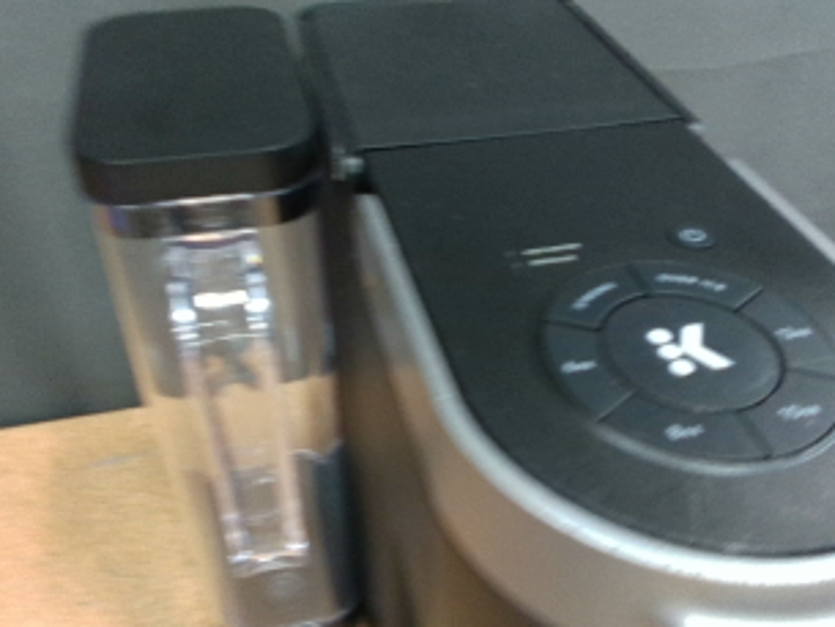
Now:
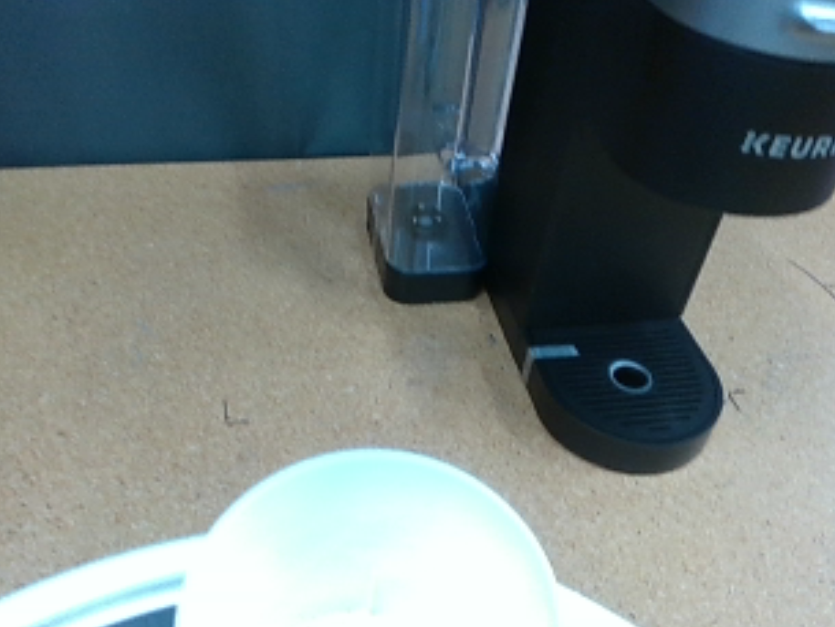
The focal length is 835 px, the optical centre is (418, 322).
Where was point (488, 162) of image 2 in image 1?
[298, 558]
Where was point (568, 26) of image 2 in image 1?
[376, 391]
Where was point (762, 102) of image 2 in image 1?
out of view
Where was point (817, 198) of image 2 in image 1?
out of view
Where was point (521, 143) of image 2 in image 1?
[363, 490]
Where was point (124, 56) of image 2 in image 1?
out of view
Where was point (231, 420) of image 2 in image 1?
out of view
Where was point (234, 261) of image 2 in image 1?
[20, 607]
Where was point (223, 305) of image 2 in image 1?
out of view
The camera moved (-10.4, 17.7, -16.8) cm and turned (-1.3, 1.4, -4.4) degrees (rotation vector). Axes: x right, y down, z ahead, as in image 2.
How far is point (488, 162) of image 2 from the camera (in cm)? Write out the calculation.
Same point in image 1: (298, 558)
Lens distortion: small
With the camera's turn undone = (298, 558) rotated by (1.3, -1.4, 4.4) degrees = (261, 528)
Disparity in y = 528 - 162 = 366 px
Pixels from centre = 528 - 322 = 206 px
Depth = (focal length * move down - pixels from centre * move ahead) / disparity = (835 * 17.7 - 206 * (-16.8)) / 366 = (14779.5 - (-3460.8)) / 366 = 18240.3 / 366 = 49.8 cm
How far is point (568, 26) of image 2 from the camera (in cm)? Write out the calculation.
Same point in image 1: (376, 391)
Lens distortion: small
With the camera's turn undone = (376, 391) rotated by (1.3, -1.4, 4.4) degrees = (351, 368)
Disparity in y = 368 - 26 = 342 px
Pixels from centre = 368 - 322 = 46 px
Depth = (focal length * move down - pixels from centre * move ahead) / disparity = (835 * 17.7 - 46 * (-16.8)) / 342 = (14779.5 - (-772.8)) / 342 = 15552.3 / 342 = 45.5 cm
